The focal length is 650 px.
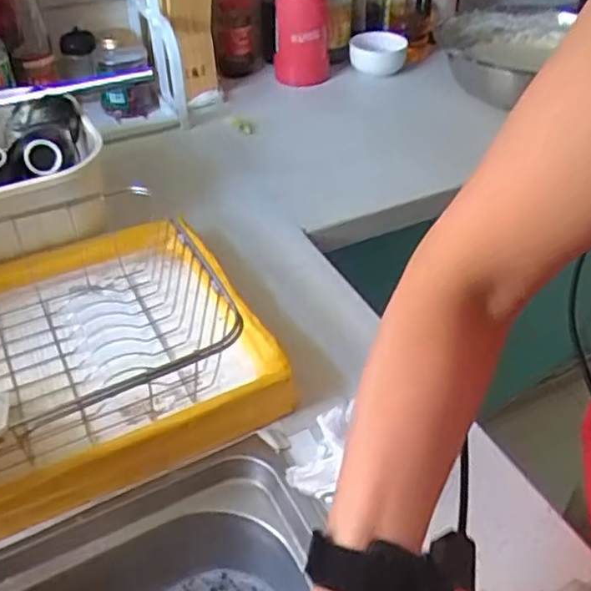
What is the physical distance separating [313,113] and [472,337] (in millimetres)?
833

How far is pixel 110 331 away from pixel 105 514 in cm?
19.1

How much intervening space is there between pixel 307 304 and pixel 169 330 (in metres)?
0.16

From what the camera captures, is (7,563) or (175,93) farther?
(175,93)

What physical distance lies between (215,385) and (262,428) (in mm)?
59

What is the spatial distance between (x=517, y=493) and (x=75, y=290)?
1.611 ft

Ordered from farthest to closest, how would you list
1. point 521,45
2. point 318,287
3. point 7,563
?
point 521,45 → point 318,287 → point 7,563

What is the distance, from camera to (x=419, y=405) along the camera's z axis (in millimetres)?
333

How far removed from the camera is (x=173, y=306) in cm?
68.6

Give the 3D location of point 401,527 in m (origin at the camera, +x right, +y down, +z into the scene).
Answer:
(0.052, 0.114, 0.324)

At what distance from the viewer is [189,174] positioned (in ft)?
3.12

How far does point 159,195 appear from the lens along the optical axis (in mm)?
869

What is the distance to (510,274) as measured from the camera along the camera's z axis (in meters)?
0.32

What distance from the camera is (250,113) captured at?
1.08 m

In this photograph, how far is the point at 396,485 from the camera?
32.6 cm

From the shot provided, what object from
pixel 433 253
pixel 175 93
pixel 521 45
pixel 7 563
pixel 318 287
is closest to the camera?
pixel 433 253

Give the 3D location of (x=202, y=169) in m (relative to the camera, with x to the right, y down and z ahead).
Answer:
(-0.139, -0.187, 0.960)

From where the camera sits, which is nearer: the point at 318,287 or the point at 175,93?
the point at 318,287

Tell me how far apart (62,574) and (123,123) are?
2.499 ft

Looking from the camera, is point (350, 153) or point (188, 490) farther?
point (350, 153)

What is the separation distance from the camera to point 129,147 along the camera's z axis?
1.00 m

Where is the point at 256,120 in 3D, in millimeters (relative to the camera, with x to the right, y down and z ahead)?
(-64, -291, 1068)

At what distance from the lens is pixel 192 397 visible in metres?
0.59
